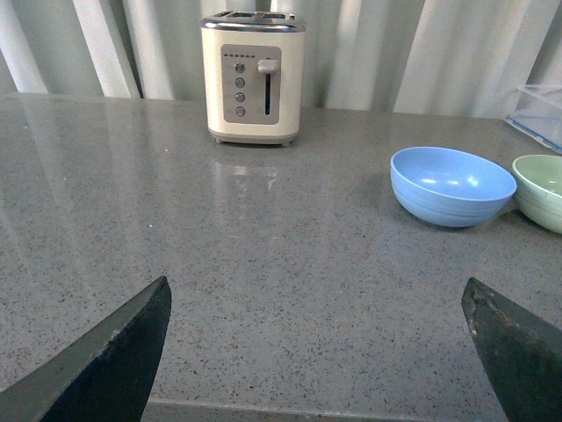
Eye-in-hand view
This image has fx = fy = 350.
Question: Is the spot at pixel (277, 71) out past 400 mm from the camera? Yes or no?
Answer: Yes.

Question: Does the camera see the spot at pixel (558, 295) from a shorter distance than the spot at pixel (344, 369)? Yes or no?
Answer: No.

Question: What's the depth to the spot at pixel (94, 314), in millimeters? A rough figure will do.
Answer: 272

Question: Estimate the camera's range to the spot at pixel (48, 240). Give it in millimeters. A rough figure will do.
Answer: 351

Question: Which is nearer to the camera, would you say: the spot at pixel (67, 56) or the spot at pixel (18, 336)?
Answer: spot at pixel (18, 336)

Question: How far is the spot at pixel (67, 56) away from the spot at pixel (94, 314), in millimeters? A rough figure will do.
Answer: 725

